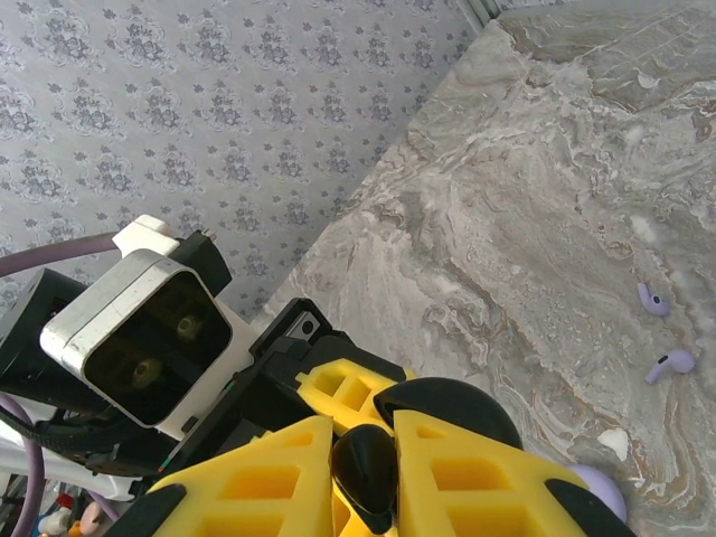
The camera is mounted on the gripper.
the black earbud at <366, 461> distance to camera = 3.2 inches
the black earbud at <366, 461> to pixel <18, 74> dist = 26.1 inches
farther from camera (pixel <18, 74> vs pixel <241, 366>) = pixel <18, 74>
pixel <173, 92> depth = 23.8 inches
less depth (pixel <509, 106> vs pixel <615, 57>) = pixel <615, 57>
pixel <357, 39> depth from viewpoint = 27.1 inches
